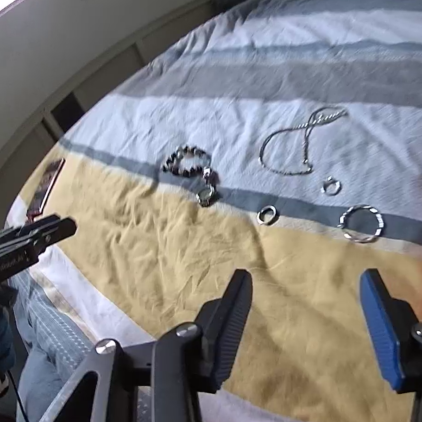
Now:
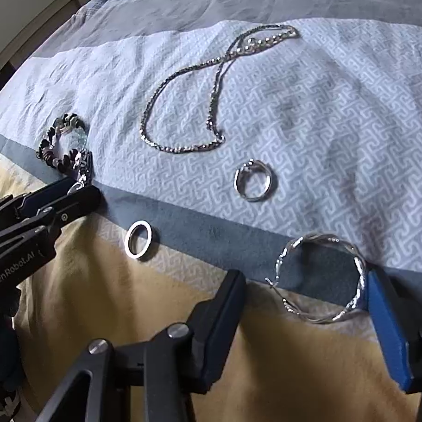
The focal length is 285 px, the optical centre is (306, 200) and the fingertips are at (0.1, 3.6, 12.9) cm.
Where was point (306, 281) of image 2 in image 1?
[354, 224]
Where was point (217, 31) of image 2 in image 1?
[297, 107]
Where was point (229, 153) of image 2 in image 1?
[317, 175]
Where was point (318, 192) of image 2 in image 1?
[361, 188]
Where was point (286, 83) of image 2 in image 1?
[344, 142]
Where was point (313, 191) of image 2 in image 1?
[359, 188]
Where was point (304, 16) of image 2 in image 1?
[350, 101]
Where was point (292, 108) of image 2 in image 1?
[348, 155]
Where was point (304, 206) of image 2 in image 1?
[354, 194]
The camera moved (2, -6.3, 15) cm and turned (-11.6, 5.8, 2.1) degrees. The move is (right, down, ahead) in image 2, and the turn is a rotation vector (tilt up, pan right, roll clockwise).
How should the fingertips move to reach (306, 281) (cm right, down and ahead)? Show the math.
In image 1: (354, 224)
Lens distortion: small
With the camera's turn undone = (354, 224) rotated by (11.6, -5.8, -2.1) degrees = (325, 165)
Disparity in y = 165 − 281 = -116 px
Pixels from centre = 165 − 200 = -35 px
Depth = (focal length × move down − pixels from centre × move ahead) / disparity = (285 × (-6.3) − (-35) × 15) / (-116) = (-1795.5 − (-525)) / (-116) = -1270.5 / (-116) = 11.0 cm
Right of the camera = (x − centre x) × depth / focal length = (306 − 306) × 11.0 / 285 = 0.0 cm
Down from the camera = (y − centre y) × depth / focal length = (281 − 200) × 11.0 / 285 = 3.1 cm
From the fingertips = (right, down, depth) − fingertips = (0.0, 3.1, 11.0) − (0.1, 3.6, 12.9) = (-0.1, -0.5, -1.9) cm
Between the fingers? yes
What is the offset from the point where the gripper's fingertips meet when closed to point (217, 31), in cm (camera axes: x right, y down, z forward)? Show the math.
In image 1: (297, 107)
Lens distortion: too large to triangulate
Estimated depth ≈ 21.5 cm
Right of the camera ≈ -8.0 cm
Down from the camera ≈ -15.2 cm
From the fingertips = (right, down, depth) − fingertips = (-8.0, -15.2, 21.5) − (0.1, 3.6, 12.9) = (-8.1, -18.8, 8.6) cm
Between the fingers? no
